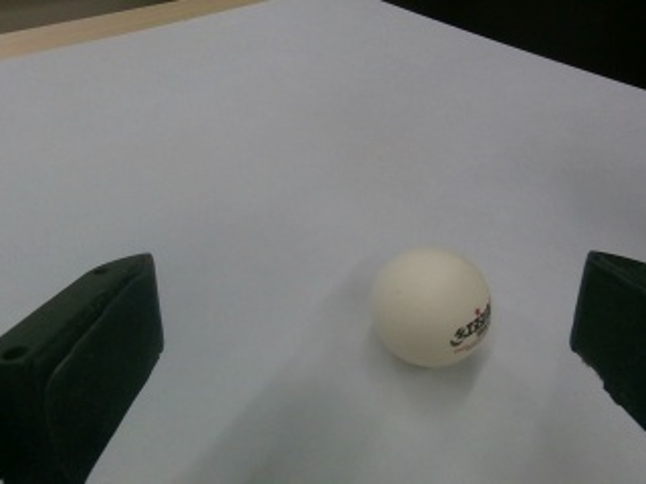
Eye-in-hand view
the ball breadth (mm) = 36
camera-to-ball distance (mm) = 132
